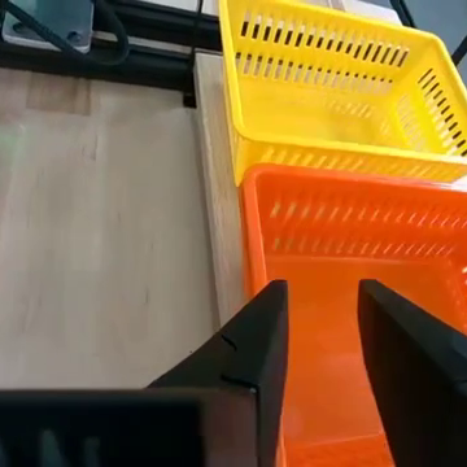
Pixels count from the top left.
the red-orange basket at (426, 280) z-depth: 261 millimetres
TCP lateral offset to the red-orange basket at (426, 280): right by 74 millimetres
